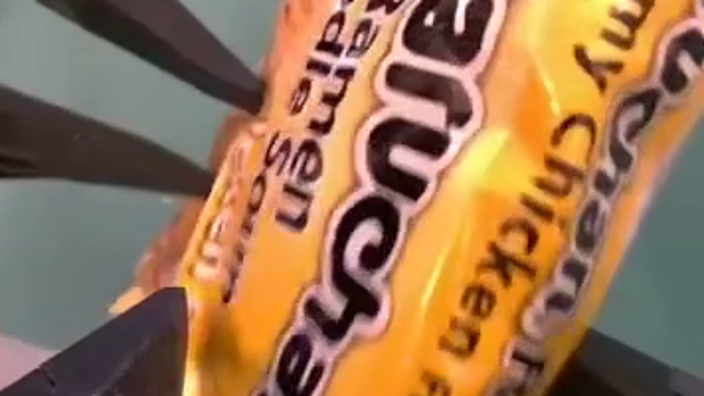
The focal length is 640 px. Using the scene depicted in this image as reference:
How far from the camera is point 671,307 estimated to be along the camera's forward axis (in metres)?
0.117

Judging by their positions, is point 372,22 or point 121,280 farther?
point 121,280

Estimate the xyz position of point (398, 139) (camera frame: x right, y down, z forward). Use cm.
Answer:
(0.5, -0.7, 7.8)

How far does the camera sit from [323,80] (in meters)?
0.091

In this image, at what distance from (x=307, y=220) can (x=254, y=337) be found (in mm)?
18

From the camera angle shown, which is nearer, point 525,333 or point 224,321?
point 525,333

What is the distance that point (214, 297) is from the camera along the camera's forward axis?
0.332 feet

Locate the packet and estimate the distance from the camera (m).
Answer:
[451, 157], 0.074 m

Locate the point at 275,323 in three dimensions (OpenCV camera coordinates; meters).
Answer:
(-0.010, 0.017, 0.086)

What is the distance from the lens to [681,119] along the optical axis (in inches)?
3.00

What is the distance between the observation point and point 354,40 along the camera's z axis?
8.9 centimetres

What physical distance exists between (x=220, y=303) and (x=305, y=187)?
25mm

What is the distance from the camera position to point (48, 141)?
0.145m

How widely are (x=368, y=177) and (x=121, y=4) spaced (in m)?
0.101

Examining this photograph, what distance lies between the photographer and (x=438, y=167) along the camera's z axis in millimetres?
74

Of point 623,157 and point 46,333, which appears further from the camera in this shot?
point 46,333

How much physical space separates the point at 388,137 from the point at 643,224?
0.068m

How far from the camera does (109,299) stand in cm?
19.7
